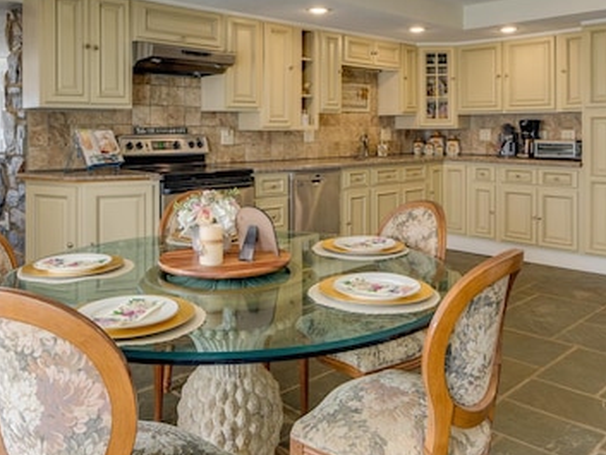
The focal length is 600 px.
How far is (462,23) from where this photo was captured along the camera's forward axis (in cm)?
531

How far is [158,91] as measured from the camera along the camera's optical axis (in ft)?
15.5

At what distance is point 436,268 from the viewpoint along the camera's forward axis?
2078mm

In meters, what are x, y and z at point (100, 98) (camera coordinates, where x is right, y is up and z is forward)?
(-1.38, 0.88, 4.05)

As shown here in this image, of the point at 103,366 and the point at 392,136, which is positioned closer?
the point at 103,366

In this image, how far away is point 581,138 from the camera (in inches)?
221

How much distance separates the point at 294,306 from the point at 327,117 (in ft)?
15.0

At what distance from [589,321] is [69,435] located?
3.52 metres

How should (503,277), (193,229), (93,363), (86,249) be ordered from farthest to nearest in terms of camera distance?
(86,249) → (193,229) → (503,277) → (93,363)

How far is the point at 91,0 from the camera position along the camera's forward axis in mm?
3903

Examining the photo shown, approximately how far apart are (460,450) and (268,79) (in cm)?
401

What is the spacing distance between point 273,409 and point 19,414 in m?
0.98

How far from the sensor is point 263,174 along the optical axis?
473 cm

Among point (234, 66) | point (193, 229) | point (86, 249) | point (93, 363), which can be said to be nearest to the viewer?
point (93, 363)

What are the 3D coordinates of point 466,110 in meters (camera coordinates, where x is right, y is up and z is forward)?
(1.68, 1.21, 6.18)

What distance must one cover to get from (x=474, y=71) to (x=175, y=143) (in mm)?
3179

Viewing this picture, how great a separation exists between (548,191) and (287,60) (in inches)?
103

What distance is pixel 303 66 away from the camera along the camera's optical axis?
17.8 feet

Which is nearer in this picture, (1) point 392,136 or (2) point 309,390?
(2) point 309,390

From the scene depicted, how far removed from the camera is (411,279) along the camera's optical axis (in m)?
1.83

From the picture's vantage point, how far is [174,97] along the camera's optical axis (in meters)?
4.83

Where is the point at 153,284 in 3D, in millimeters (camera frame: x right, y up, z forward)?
(-455, -169, 1850)

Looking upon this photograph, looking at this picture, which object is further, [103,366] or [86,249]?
[86,249]
